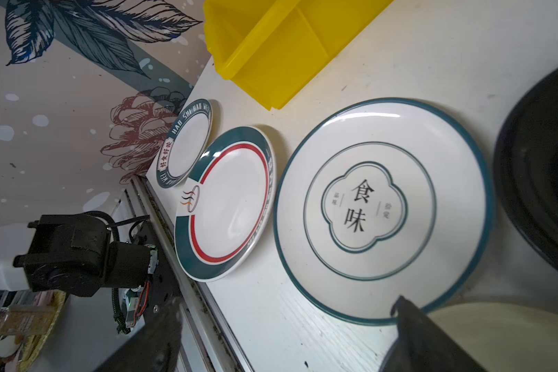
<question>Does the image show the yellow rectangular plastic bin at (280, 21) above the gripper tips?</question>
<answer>Yes.</answer>
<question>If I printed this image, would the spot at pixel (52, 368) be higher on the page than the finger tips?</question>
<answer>No.</answer>
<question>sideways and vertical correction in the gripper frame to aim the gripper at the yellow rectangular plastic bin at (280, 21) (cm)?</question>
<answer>Move 1.1cm to the left and 11.7cm up.</answer>
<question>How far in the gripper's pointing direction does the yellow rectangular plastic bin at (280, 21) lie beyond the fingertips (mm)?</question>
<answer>219mm or so.</answer>
